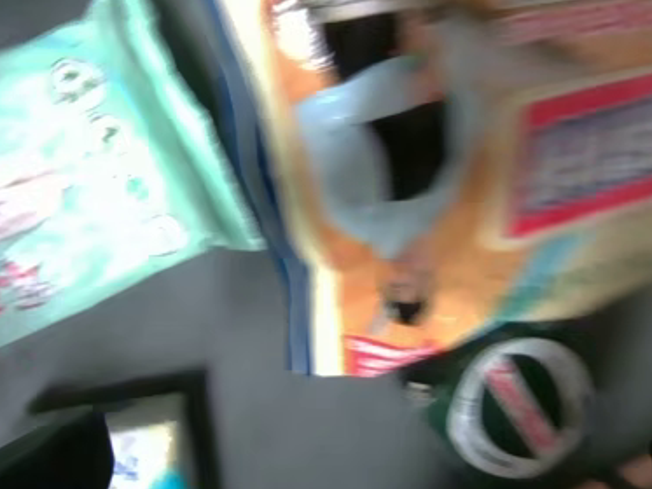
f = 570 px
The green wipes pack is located 0.12m from the end effector's fingertips.
